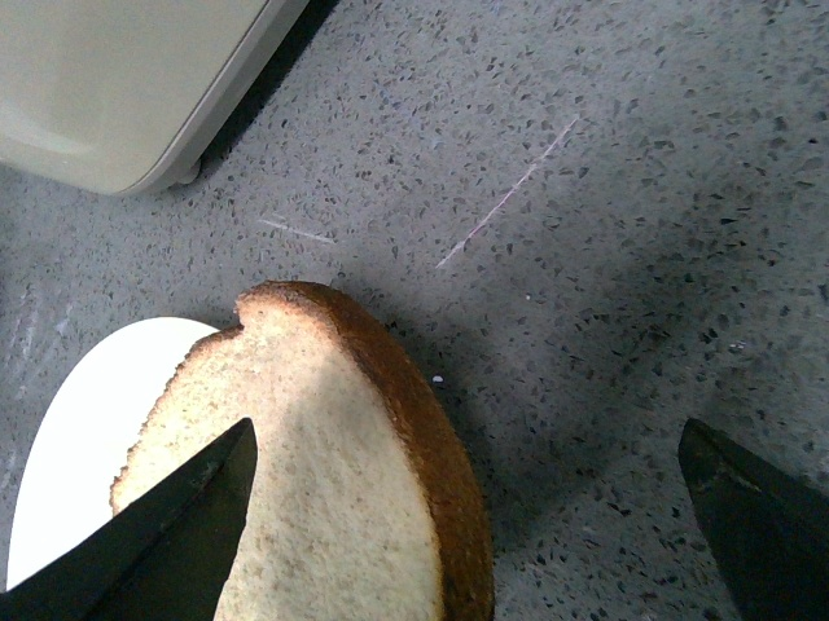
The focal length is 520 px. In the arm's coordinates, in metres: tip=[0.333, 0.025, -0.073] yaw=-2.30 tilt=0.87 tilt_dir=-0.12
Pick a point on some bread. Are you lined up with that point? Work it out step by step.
Bread: at (367, 527)
Spot straight below the gripper: (455, 432)
Error right in the image ≈ -0.015 m
Error up in the image ≈ -0.019 m
Image right, in the arm's axes = (cos(yaw), sin(yaw)) = (cos(-2.30), sin(-2.30)) = (-0.666, -0.746)
Image up, in the arm's axes = (-sin(yaw), cos(yaw)) = (0.746, -0.666)
Move = error right · image right + error up · image up = -0.015 · (-0.666, -0.746) + (-0.019) · (0.746, -0.666) = (-0.004, 0.024) m
Target = tip + move = (0.333, 0.025) + (-0.004, 0.024) = (0.329, 0.049) m
Length of the move = √((-0.004)² + 0.024²) = 0.024 m
Lined up (within 0.02 m)? 0.024 ≥ 0.02, so no
